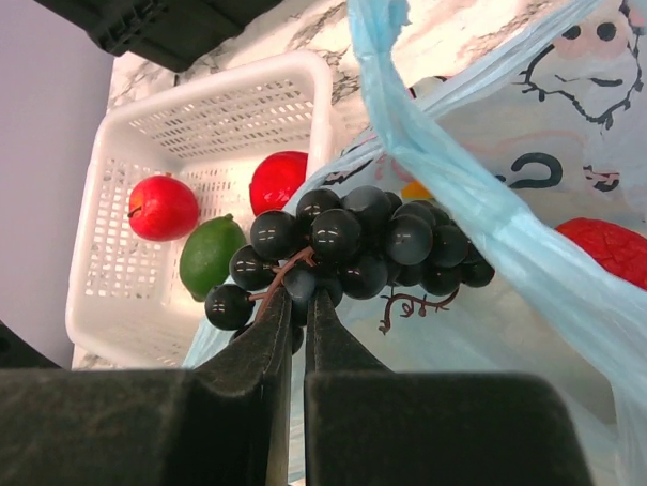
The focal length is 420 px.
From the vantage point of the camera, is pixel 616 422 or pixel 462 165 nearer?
pixel 462 165

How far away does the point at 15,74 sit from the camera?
67.3cm

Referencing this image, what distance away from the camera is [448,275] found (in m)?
0.16

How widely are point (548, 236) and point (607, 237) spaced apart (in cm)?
11.8

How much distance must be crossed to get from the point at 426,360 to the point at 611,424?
11.8cm

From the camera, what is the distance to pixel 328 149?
278mm

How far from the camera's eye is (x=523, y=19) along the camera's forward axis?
0.32 m

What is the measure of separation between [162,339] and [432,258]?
14.41 inches

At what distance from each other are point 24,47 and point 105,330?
53.8 centimetres

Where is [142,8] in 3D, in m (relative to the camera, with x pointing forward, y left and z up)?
(0.458, 0.200, 0.259)

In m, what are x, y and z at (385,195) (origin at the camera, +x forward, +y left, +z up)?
(0.154, -0.023, 0.017)

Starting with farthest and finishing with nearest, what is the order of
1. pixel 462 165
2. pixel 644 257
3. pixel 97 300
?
pixel 97 300 > pixel 644 257 > pixel 462 165

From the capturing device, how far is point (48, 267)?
70.0 cm

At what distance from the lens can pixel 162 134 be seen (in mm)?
480

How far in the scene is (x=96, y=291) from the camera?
48.1cm

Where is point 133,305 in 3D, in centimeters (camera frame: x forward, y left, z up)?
(50.5, 23.1, -7.6)

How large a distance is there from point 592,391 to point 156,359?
1.109 ft

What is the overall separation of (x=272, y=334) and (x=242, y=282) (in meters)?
0.06

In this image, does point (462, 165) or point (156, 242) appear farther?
point (156, 242)

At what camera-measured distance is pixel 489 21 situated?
13.03 inches

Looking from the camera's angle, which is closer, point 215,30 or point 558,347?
point 558,347

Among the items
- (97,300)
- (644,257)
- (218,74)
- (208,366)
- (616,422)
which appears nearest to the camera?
(208,366)

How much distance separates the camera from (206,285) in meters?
0.41
